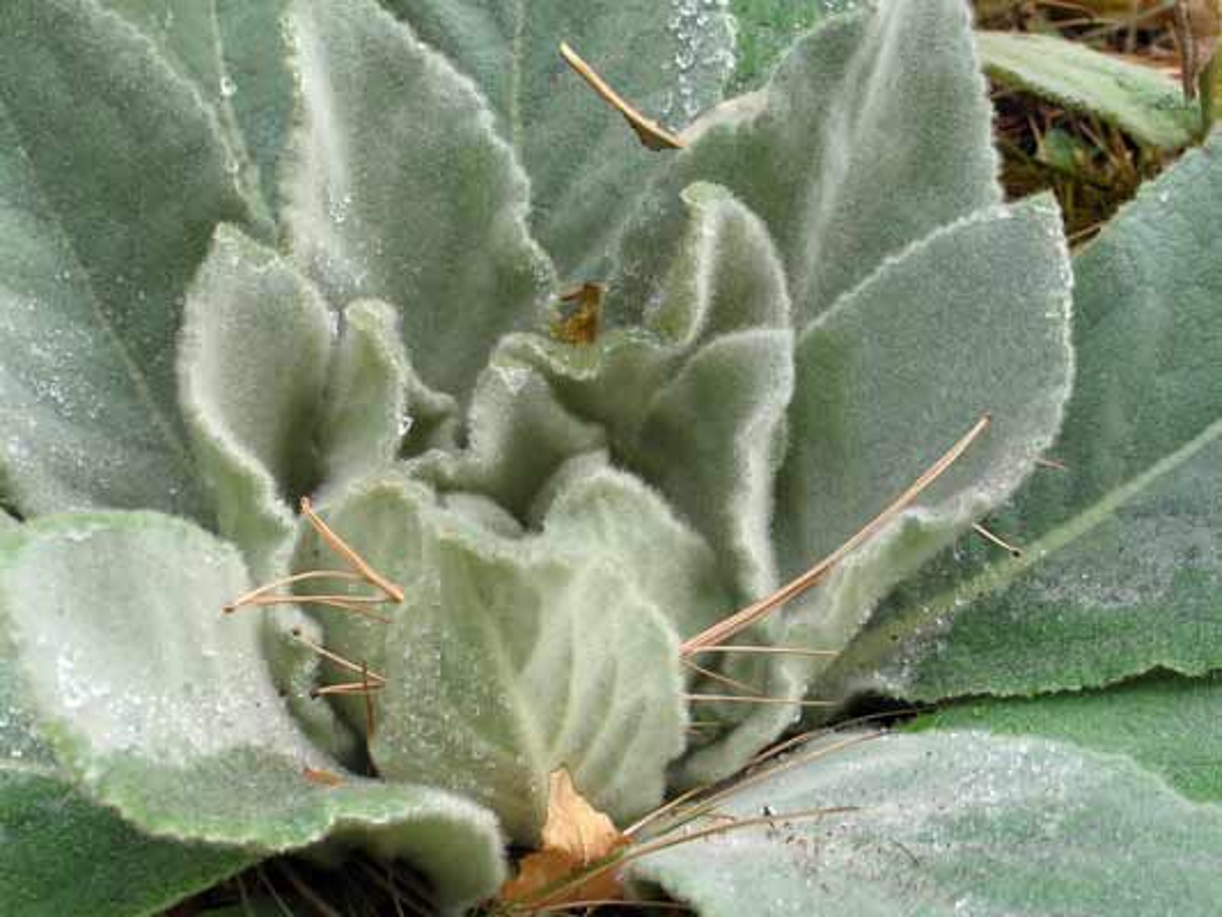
What distance separates the dry brown leaf fragment at x=567, y=851 from the camera in inches? Digits only.
24
Give me the range from the camera to the large outer leaf at x=906, y=422. Report lengths in inches. Digits only.
26
Distance, the dry brown leaf fragment at x=567, y=851 to the large outer leaf at x=906, y=422 in inches? Digits only.
6
What's the camera depth reading for the surface at x=824, y=347 in inches? Digits only.
27
From the camera, how far is the surface at x=601, y=787 in inches? Digits only.
24
So how far away from us is the surface at x=594, y=120 in this picture in inches? Digits only.
30
Under 14 in from the camera, the surface at x=51, y=49? Reply YES or NO.
NO
